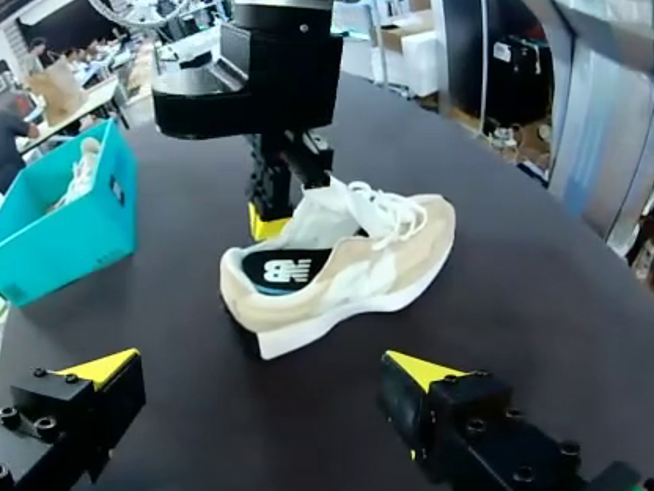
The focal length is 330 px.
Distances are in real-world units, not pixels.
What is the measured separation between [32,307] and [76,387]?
60.9 centimetres

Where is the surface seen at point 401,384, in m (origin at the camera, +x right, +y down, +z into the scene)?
(0.025, 0.043, 0.096)

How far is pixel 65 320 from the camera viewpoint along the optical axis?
1.322 ft

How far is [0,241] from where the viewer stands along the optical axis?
42.2cm

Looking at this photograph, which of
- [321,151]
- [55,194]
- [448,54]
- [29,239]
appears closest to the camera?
[321,151]

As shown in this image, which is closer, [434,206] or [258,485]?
[258,485]

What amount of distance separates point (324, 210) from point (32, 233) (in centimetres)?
45.2

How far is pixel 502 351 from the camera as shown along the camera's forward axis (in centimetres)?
31.2

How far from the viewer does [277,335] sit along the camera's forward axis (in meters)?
0.32

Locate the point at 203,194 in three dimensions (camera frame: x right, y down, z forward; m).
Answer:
(-0.223, -0.093, 0.571)

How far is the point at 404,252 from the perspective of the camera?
1.118 feet

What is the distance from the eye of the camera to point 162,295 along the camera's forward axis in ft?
1.39

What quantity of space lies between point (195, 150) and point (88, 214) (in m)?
0.35

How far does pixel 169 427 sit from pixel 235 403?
8.1 cm

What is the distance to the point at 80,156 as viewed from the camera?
0.63m

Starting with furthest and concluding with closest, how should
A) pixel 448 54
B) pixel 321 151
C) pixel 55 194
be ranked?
pixel 448 54 > pixel 55 194 > pixel 321 151

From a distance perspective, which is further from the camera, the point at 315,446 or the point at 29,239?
the point at 29,239

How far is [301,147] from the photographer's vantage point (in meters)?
0.20

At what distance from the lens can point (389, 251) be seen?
332 mm

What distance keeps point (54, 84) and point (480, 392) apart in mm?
2240

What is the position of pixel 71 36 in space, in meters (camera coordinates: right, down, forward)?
(-4.287, -3.710, 3.660)
